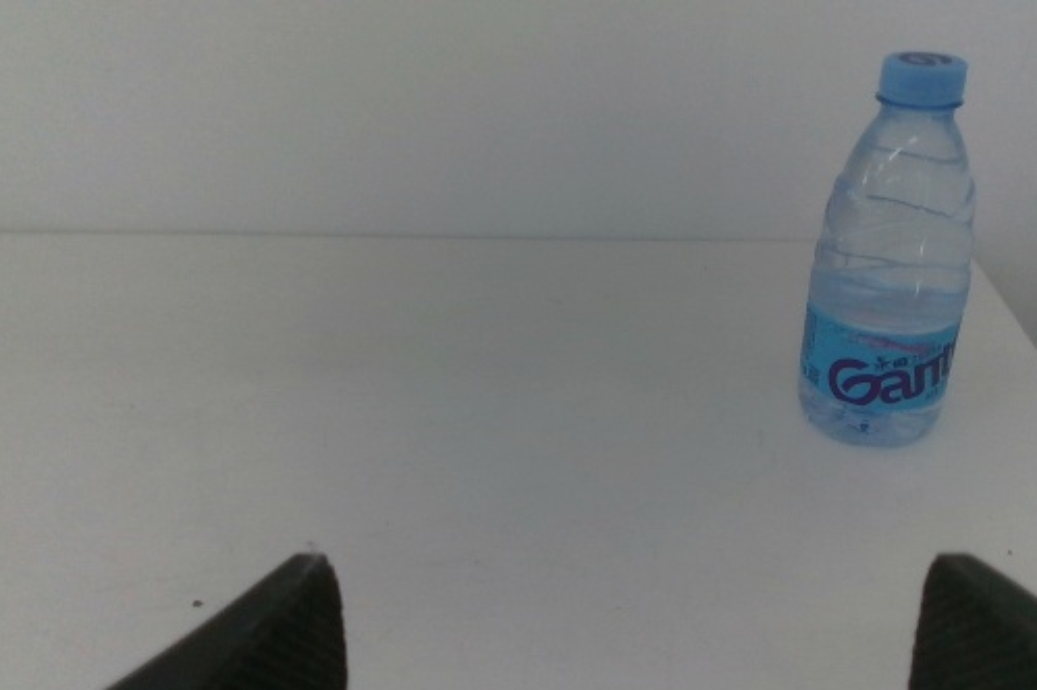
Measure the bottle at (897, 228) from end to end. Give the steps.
Real size: about 16.6 cm
Edge pixels: (862, 444), (927, 53)
Size in the image = sqrt((927 - 862)^2 + (444 - 53)^2) = 396 px
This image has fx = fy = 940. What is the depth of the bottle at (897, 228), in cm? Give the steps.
Depth = focal length * real size / size in the image = 940 * 16.6 / 396 = 39.4 cm
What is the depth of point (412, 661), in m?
0.323
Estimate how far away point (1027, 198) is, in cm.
60.6
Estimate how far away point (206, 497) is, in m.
0.401
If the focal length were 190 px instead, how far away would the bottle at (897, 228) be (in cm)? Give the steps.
Depth = focal length * real size / size in the image = 190 * 16.6 / 396 = 8.0 cm
